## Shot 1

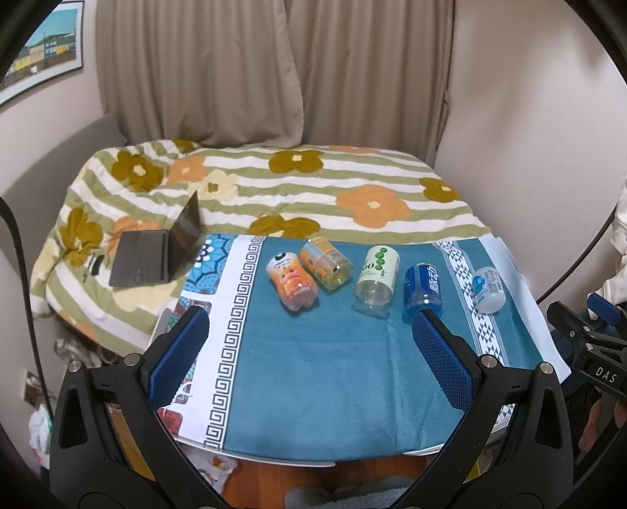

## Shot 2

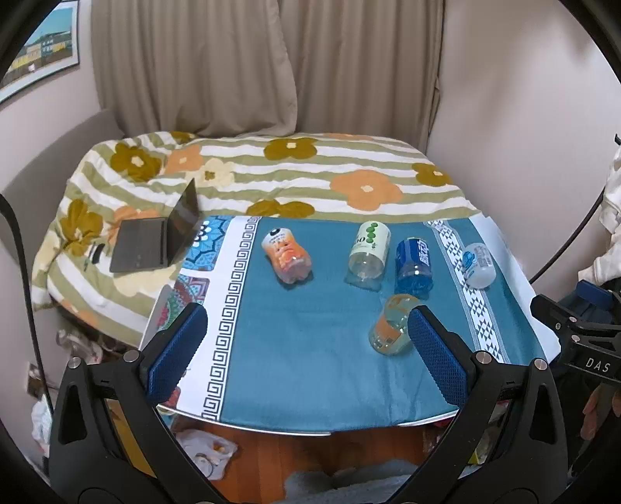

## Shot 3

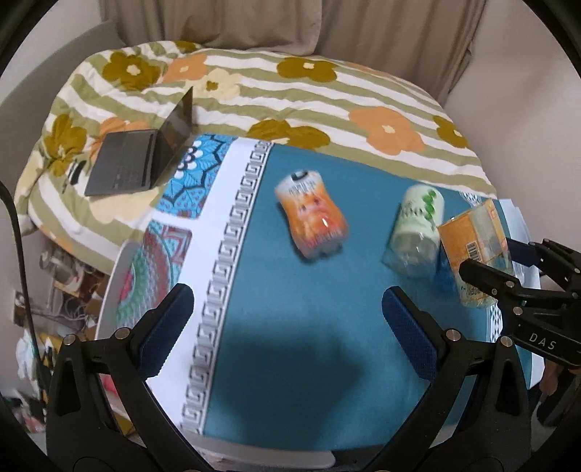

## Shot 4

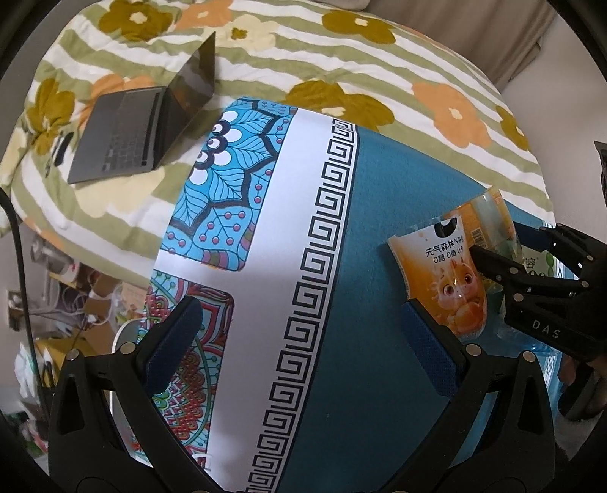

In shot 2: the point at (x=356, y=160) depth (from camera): 107.8cm
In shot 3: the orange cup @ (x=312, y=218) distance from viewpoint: 21.7cm
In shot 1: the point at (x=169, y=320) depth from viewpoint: 32.7cm
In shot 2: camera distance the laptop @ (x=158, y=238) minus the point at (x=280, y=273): 35.9cm
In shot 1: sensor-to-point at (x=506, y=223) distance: 83.0cm
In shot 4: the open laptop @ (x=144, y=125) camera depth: 39.1cm
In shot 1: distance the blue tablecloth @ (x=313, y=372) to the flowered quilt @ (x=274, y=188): 81.1cm
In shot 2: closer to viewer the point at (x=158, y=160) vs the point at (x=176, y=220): the point at (x=176, y=220)
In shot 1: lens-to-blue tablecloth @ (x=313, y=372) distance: 30.3cm
